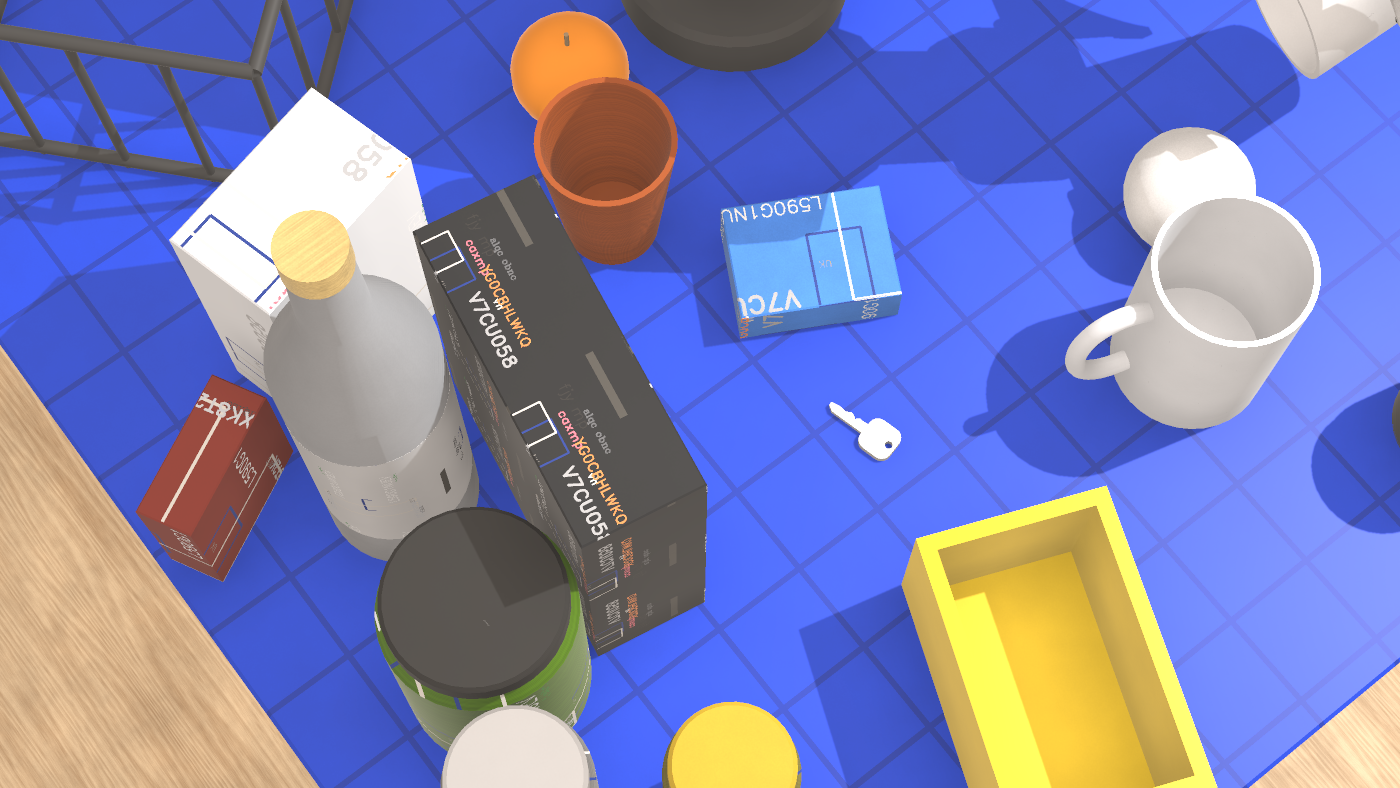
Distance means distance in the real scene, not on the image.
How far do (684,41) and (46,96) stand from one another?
1.128ft

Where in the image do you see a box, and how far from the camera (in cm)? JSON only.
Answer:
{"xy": [568, 410], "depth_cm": 96.6}

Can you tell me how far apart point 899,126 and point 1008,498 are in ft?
0.702

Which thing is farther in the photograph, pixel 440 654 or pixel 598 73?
pixel 598 73

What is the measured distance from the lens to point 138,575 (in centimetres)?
207.9

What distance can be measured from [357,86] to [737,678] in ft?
1.254

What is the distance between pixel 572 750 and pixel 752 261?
31.0cm

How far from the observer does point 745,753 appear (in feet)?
3.190

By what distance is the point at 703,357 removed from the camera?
3.859 feet

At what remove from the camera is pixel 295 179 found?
1.028m

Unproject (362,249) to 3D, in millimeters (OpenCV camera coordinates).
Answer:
(-155, -66, 1049)

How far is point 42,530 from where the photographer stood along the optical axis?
6.868 feet

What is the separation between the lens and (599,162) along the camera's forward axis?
3.898 ft

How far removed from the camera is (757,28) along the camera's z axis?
1.203 meters

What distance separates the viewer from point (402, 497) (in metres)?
1.045

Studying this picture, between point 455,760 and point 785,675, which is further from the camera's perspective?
point 785,675

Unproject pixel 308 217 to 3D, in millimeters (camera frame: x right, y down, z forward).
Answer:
(-149, -67, 873)

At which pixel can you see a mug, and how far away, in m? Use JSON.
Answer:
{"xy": [1220, 291], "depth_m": 1.179}

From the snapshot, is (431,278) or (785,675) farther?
(785,675)
